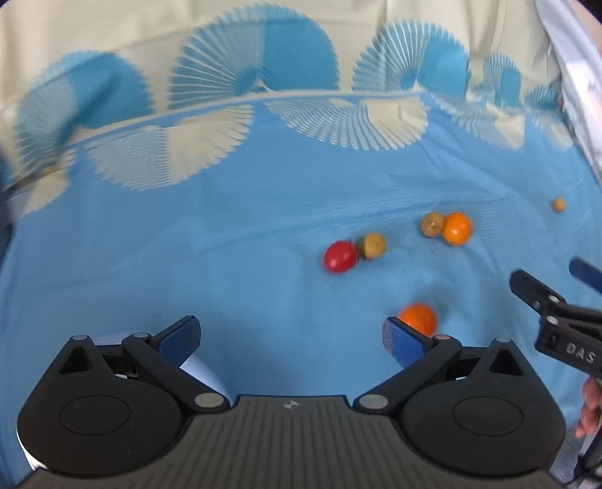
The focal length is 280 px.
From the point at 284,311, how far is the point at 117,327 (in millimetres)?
166

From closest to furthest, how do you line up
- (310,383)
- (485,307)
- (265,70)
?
(310,383)
(485,307)
(265,70)

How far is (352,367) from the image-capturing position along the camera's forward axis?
0.22 meters

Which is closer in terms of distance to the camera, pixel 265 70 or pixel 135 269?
pixel 135 269

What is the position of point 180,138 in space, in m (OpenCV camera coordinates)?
(-0.157, -0.157, 0.343)

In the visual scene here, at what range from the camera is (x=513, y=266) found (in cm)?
26.6

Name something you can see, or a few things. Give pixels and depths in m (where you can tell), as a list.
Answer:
- small tan fruit (559, 204)
- red fruit (339, 256): 0.254 m
- blue cloth (226, 263): 0.266 m
- yellowish fruit (431, 224): 0.279 m

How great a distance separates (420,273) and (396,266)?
1.09 inches

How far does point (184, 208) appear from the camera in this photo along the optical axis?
29.5 cm

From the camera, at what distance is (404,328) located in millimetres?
117

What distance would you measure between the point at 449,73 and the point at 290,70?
12.28 inches

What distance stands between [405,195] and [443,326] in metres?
0.16

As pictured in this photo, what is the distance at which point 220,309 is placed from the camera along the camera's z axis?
24.4cm

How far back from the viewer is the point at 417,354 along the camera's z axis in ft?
0.32

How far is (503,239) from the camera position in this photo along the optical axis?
0.933ft

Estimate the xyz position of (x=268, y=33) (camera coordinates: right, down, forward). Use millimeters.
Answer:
(-38, -318, 315)

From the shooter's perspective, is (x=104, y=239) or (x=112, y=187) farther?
(x=112, y=187)

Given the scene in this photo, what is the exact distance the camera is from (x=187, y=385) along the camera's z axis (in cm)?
6.5
